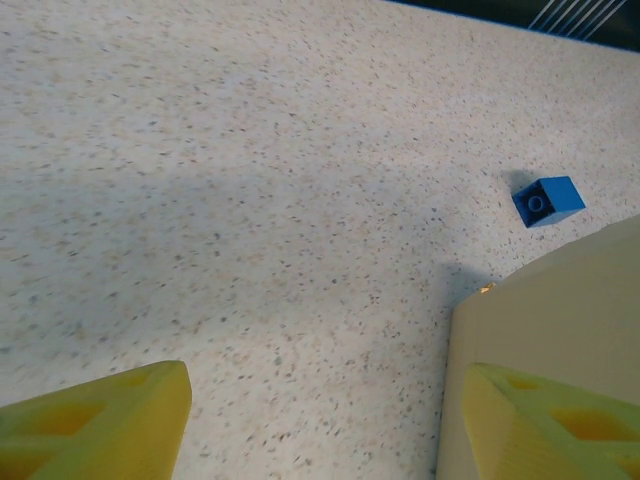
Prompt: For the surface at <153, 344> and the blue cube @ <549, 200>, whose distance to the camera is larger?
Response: The blue cube @ <549, 200>

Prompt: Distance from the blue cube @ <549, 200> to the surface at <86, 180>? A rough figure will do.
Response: 338 mm

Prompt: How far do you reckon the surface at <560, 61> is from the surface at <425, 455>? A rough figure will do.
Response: 500 mm

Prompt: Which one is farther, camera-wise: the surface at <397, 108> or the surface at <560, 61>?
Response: The surface at <560, 61>

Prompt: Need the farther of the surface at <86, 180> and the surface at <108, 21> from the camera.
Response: The surface at <108, 21>

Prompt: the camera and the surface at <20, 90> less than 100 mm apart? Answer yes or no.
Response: No

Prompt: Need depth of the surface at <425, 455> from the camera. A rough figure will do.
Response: 227 mm

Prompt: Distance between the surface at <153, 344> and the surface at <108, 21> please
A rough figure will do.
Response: 240 mm

